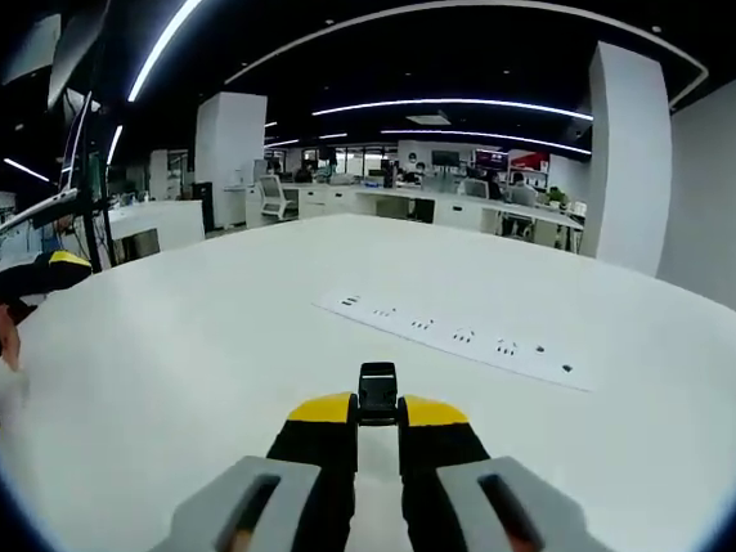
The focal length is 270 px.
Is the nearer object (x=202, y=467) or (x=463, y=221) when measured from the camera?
(x=202, y=467)

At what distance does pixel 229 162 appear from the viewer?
3.930 m

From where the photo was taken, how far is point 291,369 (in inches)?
7.49

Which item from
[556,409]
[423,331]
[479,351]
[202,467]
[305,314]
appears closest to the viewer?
[202,467]

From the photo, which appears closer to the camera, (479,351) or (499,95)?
(479,351)

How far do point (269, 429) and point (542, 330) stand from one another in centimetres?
27.1

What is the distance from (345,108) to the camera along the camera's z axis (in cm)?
432.0

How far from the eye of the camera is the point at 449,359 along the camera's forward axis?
8.10 inches

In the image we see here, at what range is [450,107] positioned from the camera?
4276 millimetres

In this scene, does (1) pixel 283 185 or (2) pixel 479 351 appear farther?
(1) pixel 283 185

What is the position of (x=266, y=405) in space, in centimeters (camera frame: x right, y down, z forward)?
(-6.7, 8.4, 15.3)

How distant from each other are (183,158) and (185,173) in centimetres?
33.8

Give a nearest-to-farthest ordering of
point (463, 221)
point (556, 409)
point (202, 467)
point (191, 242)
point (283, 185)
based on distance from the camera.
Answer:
point (202, 467)
point (556, 409)
point (191, 242)
point (463, 221)
point (283, 185)

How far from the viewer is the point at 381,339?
0.235 m

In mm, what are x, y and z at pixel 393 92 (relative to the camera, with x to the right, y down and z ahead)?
(413, -3267, 3986)

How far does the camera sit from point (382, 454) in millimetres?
125

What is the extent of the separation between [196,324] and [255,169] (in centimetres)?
383.9

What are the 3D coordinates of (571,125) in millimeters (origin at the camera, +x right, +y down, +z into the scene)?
(3913, -2952, 3508)

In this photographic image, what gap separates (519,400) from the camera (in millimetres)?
156

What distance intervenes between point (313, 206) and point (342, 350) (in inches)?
109.70

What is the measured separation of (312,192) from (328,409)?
2.931m

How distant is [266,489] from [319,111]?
220.18 inches

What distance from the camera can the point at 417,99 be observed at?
12.863 ft
